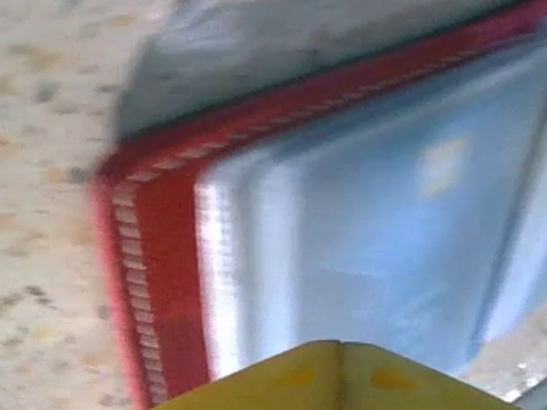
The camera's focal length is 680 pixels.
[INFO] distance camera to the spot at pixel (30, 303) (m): 0.09
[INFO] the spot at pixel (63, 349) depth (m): 0.10
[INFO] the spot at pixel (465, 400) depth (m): 0.07
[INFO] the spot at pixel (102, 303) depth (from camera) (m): 0.10
